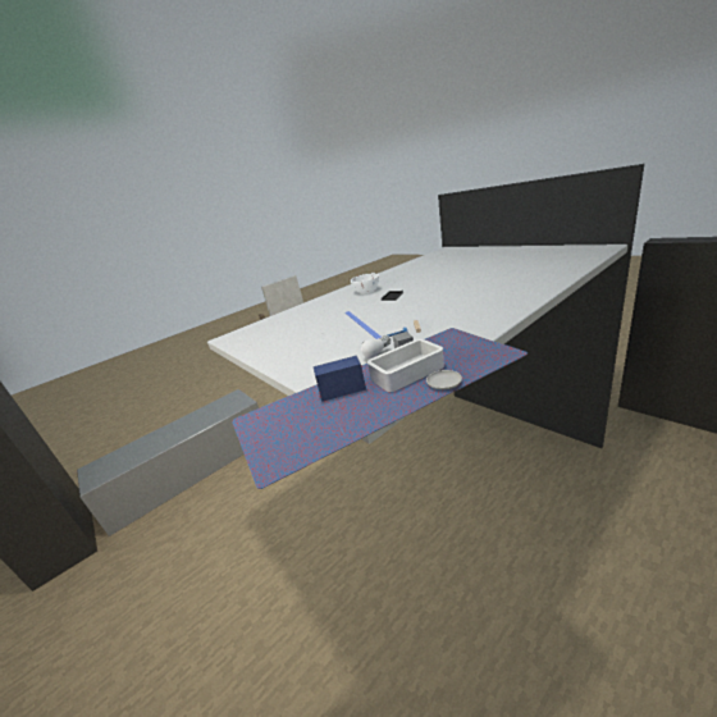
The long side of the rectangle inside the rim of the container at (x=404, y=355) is 124 mm.
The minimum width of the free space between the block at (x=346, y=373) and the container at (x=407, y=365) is 16 mm.
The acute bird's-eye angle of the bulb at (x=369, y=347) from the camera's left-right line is 41°.
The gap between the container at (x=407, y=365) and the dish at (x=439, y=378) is 13 mm.
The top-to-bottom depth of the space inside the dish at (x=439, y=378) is 7 mm.
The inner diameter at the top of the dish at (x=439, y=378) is 60 mm.
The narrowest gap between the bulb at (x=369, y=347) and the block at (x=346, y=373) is 76 mm.
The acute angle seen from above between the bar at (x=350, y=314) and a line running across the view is 71°.
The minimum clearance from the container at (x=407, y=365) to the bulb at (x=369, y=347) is 54 mm.
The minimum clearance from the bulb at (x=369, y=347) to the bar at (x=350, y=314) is 44 mm.
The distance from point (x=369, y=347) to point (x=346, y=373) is 133 mm.
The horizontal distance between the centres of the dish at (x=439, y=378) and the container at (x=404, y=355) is 87 mm.
